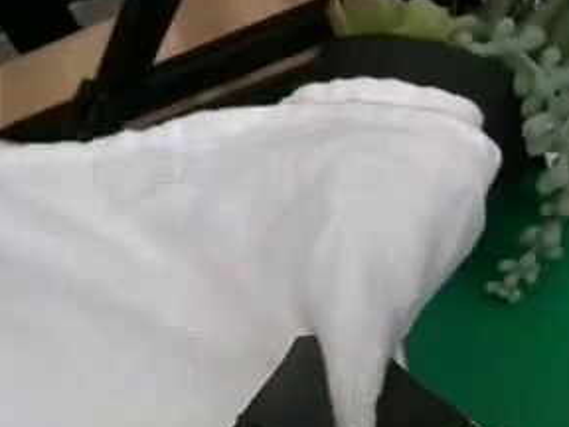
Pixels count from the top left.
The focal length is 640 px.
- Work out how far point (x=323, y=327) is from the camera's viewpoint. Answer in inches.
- 4.3 inches.
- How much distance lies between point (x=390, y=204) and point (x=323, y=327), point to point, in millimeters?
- 34 millimeters.
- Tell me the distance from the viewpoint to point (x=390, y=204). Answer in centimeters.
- 13.2 centimeters.
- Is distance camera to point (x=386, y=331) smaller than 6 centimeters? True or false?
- False.
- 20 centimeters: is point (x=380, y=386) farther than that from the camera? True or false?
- False.
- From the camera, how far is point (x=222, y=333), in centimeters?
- 15.2 centimeters.
